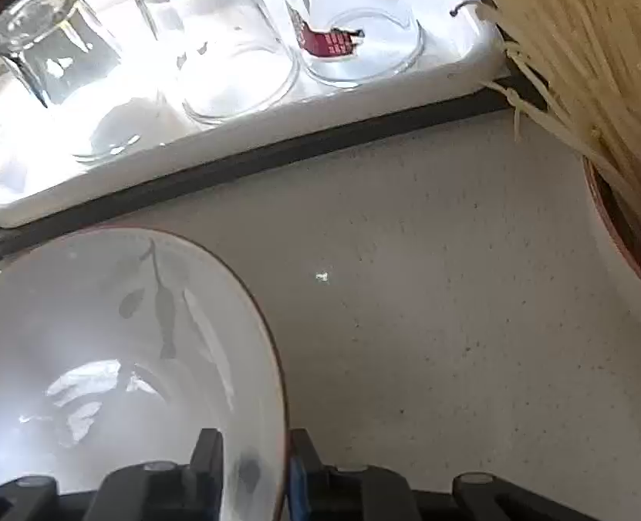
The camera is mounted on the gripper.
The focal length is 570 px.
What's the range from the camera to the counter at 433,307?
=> About 210 mm from the camera.
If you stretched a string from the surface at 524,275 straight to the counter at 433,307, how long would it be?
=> I get 38 mm.
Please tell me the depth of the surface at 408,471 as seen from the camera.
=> It's 182 mm away.
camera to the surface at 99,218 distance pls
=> Depth: 271 mm.
